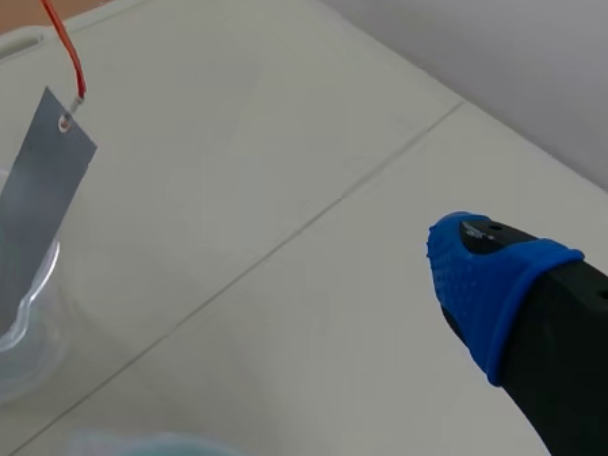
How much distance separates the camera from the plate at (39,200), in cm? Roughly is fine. That's 20 centimeters.
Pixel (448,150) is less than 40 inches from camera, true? yes
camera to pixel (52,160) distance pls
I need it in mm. Approximately 198 millimeters.
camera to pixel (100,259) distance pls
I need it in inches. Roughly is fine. Depth: 12 inches.
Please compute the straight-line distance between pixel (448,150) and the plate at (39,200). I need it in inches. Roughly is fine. I get 12 inches.
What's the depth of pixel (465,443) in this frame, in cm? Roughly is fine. 28 centimeters, roughly.
